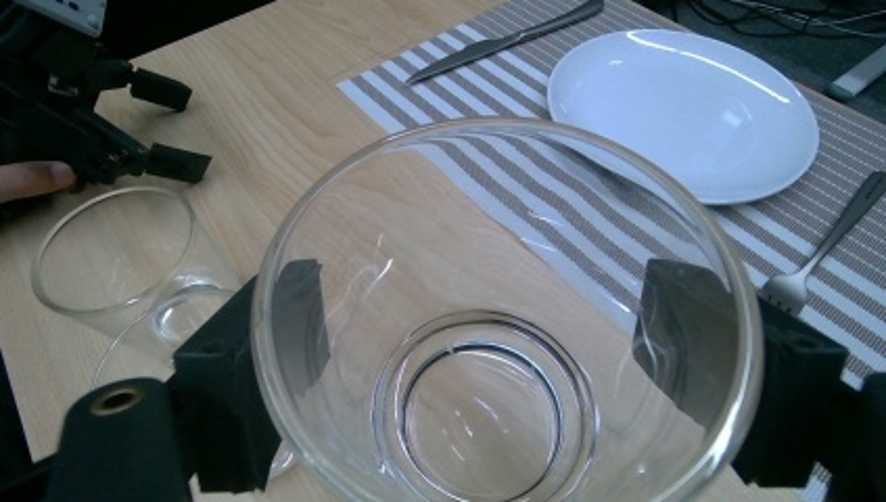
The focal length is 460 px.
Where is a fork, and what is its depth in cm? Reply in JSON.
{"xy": [786, 291], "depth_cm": 27.5}
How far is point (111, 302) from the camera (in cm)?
25.1
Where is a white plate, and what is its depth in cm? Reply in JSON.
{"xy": [669, 90], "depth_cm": 38.1}
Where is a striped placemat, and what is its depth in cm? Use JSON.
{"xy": [776, 226], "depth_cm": 31.0}
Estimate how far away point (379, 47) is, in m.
0.434
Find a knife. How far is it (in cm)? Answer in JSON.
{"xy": [496, 42], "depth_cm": 42.7}
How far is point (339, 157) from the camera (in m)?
0.355
